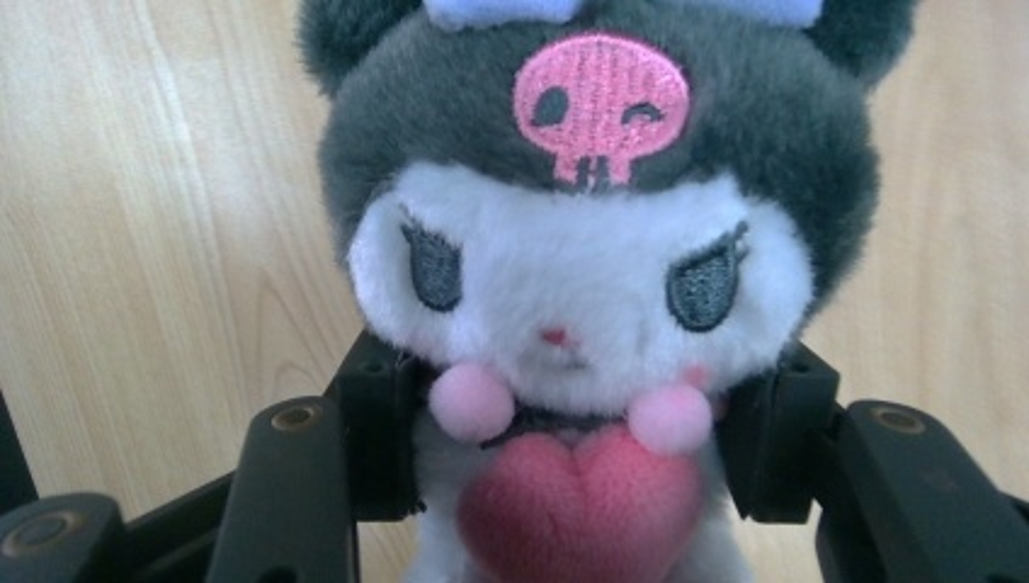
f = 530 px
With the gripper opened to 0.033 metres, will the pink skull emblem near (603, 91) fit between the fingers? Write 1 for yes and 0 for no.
1
